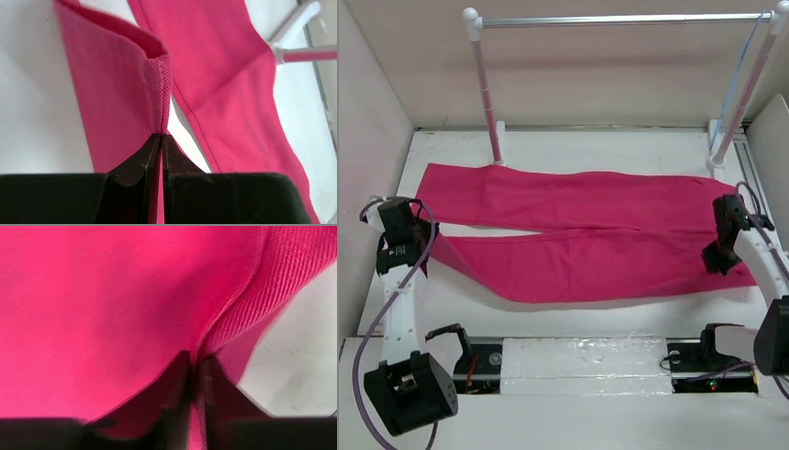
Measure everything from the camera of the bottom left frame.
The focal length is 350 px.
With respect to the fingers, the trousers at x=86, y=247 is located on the left.
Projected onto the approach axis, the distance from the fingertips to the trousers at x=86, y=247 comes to 1.4 inches.
